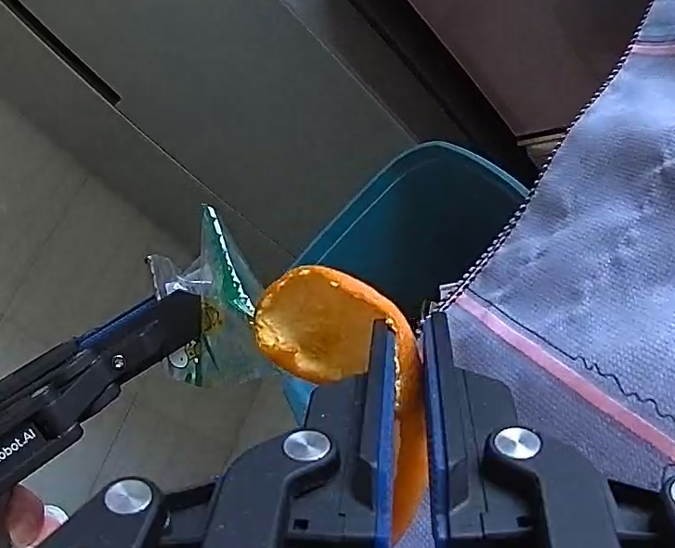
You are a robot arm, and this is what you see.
The real-world distance between the spot at (x=391, y=13) and the peel near (x=321, y=334) is approximately 24 inches.
The peel near (x=321, y=334) has a depth from the camera of 5 inches.
From the lens, the spot at (x=343, y=392) is about 4 inches away.
The range from the camera to the spot at (x=249, y=511) is 3 inches.
The spot at (x=517, y=31) appears at a camera distance of 22 inches.
Looking at the spot at (x=391, y=13) and the spot at (x=11, y=139), what sits nearer the lens is the spot at (x=391, y=13).
Of the two, the spot at (x=6, y=108) and the spot at (x=405, y=70), the farther is the spot at (x=6, y=108).
The spot at (x=343, y=392) and the spot at (x=6, y=108) sit about 56 inches from each other.
